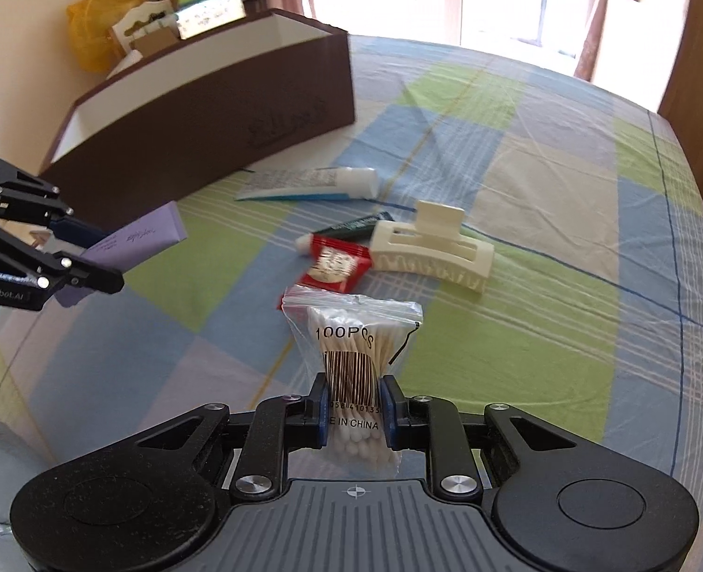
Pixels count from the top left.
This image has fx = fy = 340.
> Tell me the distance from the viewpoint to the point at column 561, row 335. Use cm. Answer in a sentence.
It's about 21.7 cm away.
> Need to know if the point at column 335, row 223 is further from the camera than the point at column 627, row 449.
Yep
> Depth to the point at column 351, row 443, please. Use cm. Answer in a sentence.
That's 12.6 cm.
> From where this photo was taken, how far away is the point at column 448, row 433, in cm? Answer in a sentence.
That's 7.6 cm.
